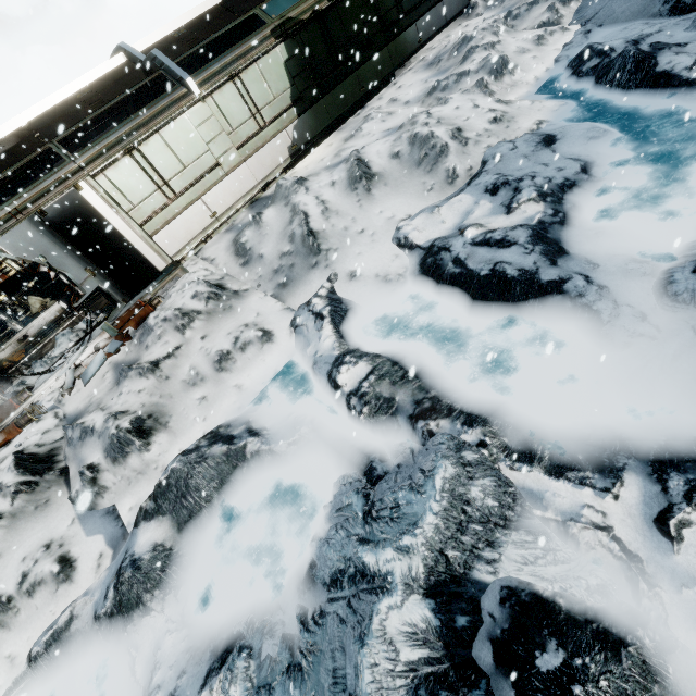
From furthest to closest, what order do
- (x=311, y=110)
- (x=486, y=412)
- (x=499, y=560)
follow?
(x=311, y=110) → (x=486, y=412) → (x=499, y=560)

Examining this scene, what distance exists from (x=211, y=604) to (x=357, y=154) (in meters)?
9.79

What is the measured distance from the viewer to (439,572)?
320cm

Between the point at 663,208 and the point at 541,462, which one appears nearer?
the point at 541,462

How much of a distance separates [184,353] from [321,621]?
5.54 meters

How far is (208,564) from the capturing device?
4.90 meters

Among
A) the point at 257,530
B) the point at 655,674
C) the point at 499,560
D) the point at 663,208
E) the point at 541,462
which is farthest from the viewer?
the point at 663,208

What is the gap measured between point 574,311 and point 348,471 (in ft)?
12.2

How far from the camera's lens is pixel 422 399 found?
4.70 m

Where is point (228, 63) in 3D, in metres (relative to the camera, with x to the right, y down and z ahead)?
(-3.42, -8.17, 10.00)

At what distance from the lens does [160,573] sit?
4801 mm

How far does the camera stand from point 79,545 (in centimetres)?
564

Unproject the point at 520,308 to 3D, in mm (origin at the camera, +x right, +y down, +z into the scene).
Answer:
(2508, -577, 5062)

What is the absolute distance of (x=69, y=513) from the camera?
605 cm

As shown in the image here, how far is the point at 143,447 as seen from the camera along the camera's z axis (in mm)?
6242

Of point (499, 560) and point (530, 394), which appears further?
point (530, 394)

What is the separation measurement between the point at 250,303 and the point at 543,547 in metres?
6.91

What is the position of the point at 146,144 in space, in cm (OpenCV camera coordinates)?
(-519, -525, 895)

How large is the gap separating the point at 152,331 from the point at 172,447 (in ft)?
8.95

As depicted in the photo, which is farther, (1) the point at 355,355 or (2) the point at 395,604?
(1) the point at 355,355

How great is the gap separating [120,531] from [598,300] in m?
7.95

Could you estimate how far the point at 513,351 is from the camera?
16.2 ft

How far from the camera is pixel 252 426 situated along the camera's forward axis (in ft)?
19.4
